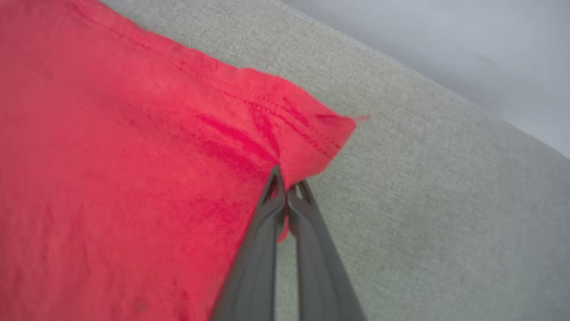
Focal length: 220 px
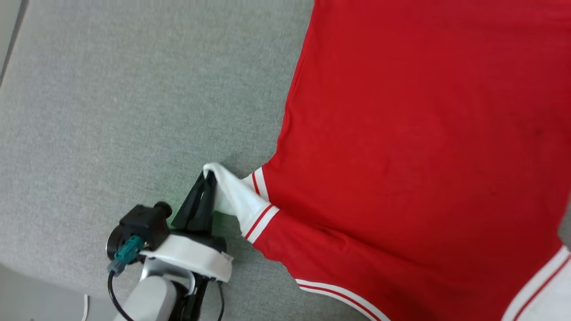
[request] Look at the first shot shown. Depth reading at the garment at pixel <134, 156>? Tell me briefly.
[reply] Around 14.1 centimetres.
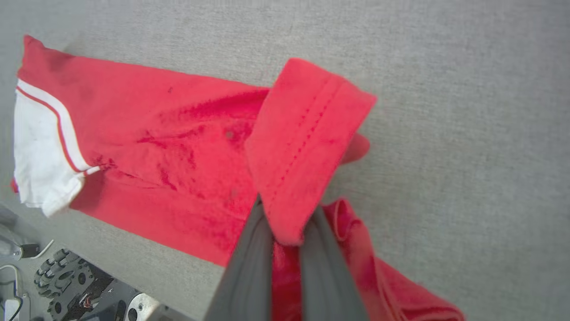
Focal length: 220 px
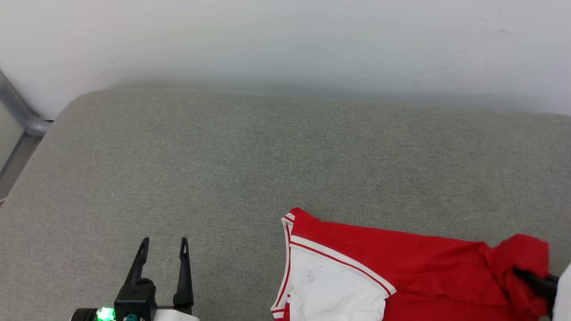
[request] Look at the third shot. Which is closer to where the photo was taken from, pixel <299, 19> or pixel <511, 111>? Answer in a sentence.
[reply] Pixel <511, 111> is closer.
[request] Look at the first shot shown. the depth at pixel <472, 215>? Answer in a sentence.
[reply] The camera is 16.8 centimetres from pixel <472, 215>.
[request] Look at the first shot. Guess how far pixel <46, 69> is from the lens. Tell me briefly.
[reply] 14.7 centimetres or so.
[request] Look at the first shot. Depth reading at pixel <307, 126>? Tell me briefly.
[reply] 16.0 centimetres from the camera.
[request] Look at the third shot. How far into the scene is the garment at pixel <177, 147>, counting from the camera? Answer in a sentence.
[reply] That's 18.6 centimetres.
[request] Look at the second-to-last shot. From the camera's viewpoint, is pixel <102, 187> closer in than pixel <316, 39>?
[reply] Nope.
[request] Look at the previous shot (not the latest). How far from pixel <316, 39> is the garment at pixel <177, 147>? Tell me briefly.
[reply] About 14.5 centimetres.
